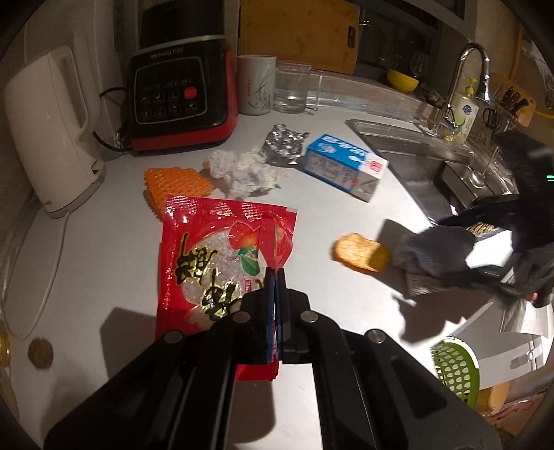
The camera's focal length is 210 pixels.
Q: In this picture, how far from the camera is pixel <137, 279>?
A: Around 17 centimeters.
Q: In this image, is the mug seen at <256, 84> over 50 centimeters away from the camera? Write 1 for yes and 0 for no.
A: 0
Q: Camera-wise, the red snack wrapper seen at <215, 255> or pixel <280, 62>, which is closer?
A: I'd say the red snack wrapper seen at <215, 255>.
Q: Report the point-to-point distance between the mug seen at <256, 84> and the red snack wrapper seen at <215, 255>.
A: It's about 39 centimeters.
Q: How far from the camera would you say pixel <366, 232> is?
A: Depth: 23 centimeters.
Q: Say the depth of pixel <432, 194>.
A: Estimated at 61 centimeters.
Q: What's the range from the camera to pixel <154, 299>?
A: Looks like 16 centimeters.
